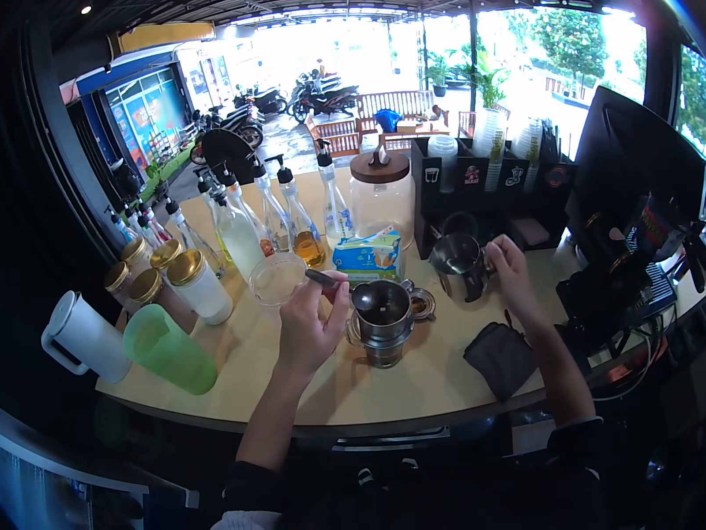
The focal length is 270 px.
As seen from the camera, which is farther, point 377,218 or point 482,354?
point 377,218

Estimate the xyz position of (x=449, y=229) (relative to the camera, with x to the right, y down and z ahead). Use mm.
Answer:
(229, -86, 615)

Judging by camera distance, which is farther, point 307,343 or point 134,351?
point 134,351

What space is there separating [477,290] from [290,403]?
32.7cm

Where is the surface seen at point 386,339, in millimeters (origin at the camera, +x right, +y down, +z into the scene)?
(49, 110, 387)

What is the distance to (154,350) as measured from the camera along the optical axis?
331 mm

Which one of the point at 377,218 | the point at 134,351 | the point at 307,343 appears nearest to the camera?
the point at 307,343

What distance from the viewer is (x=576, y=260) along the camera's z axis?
54.1 centimetres

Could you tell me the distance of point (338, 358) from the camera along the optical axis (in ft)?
1.589

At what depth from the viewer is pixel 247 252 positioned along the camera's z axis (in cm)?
53.8

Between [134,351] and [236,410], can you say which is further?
[236,410]

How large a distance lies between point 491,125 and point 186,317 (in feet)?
2.694

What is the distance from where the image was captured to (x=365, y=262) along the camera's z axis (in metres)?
0.549

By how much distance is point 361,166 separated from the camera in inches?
20.94

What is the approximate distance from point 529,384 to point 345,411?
1.119 ft

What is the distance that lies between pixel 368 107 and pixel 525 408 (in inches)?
203.87

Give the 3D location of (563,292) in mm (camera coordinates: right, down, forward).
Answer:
(494, 60, 494)

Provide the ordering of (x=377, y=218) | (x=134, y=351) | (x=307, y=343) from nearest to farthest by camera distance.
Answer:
1. (x=307, y=343)
2. (x=134, y=351)
3. (x=377, y=218)

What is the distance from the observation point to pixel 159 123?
5576mm

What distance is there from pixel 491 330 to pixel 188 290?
631mm

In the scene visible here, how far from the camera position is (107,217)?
1.771 ft

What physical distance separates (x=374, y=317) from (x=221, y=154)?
1115mm

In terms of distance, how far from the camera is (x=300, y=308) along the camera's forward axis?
10.29 inches
